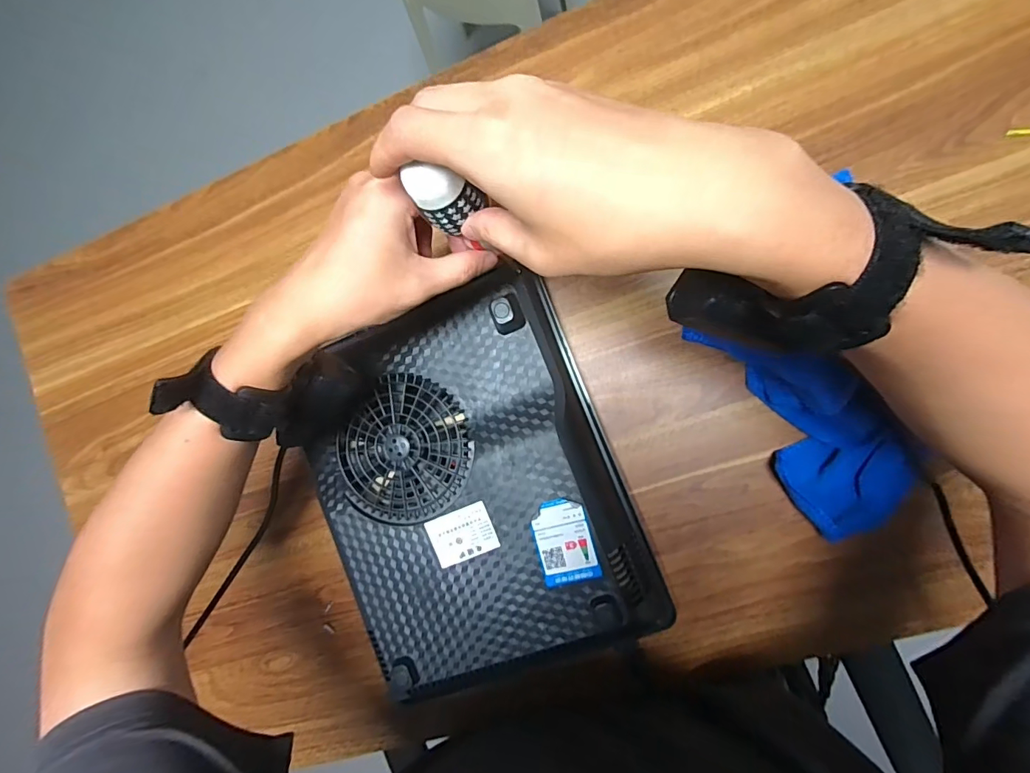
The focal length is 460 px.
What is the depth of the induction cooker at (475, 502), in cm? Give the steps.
Opposite edges: (401, 318), (538, 664)
Physical span ≈ 32.0 cm
Apparent span = √((538 - 401)² + (664 - 318)²) = 372 px
Depth = focal length × physical span / apparent span = 460 × 32.0 / 372 = 39.6 cm
